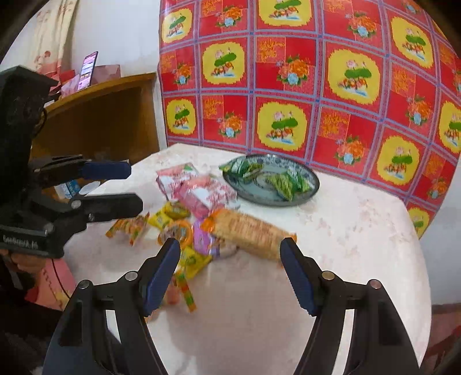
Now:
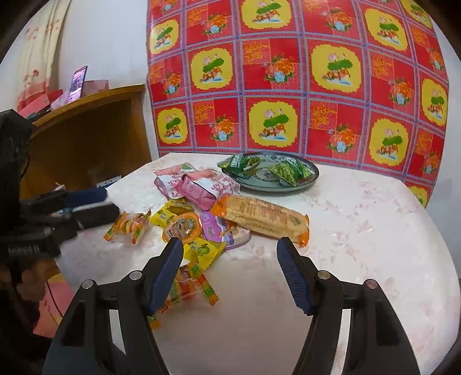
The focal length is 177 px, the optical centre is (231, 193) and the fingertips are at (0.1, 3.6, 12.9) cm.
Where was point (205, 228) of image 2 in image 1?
[195, 238]
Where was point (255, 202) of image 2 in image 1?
[245, 219]
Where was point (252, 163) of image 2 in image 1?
[252, 170]
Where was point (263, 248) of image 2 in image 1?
[247, 262]
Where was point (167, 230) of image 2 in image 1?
[162, 235]
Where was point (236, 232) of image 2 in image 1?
[224, 245]
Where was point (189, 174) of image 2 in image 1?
[187, 182]
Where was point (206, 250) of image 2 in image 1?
[193, 260]
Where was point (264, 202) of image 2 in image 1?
[254, 219]
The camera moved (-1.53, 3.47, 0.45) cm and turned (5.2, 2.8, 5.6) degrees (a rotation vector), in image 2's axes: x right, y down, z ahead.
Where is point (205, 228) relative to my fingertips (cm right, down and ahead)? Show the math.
In image 1: (195, 238)
Lens distortion: small
Without the rotation = (195, 238) rotated by (-5.2, -2.8, -5.6) degrees = (190, 260)
Shift in y = 260 − 228 = 32 px
Pixels from centre = 260 − 193 = 67 px
Depth = (focal length × move down − pixels from centre × move ahead) / shift = (177 × 3.47 − 67 × 0.45) / 32 = (614.19 − 30.15) / 32 = 584.04 / 32 = 18.3 cm
Right of the camera ≈ -2.8 cm
Down from the camera ≈ 3.7 cm
Offset = (right, down, depth) − fingertips = (-2.8, 3.7, 18.3) − (0.1, 3.6, 12.9) = (-2.9, 0.1, 5.4) cm
Would closing now pinch that exact spot? no
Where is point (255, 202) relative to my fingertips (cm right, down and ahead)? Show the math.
In image 1: (245, 219)
Lens distortion: small
Without the rotation = (245, 219) rotated by (-5.2, -2.8, -5.6) degrees = (240, 234)
Shift in y = 234 − 202 = 32 px
Pixels from centre = 234 − 193 = 41 px
Depth = (focal length × move down − pixels from centre × move ahead) / shift = (177 × 3.47 − 41 × 0.45) / 32 = (614.19 − 18.45) / 32 = 595.74 / 32 = 18.6 cm
Right of the camera = (x − centre x) × depth / focal length = (255 − 231) × 18.6 / 177 = 2.5 cm
Down from the camera = (y − centre y) × depth / focal length = (202 − 193) × 18.6 / 177 = 0.9 cm
Offset = (right, down, depth) − fingertips = (2.5, 0.9, 18.6) − (0.1, 3.6, 12.9) = (2.4, -2.7, 5.7) cm
Would closing now pinch that exact spot? no
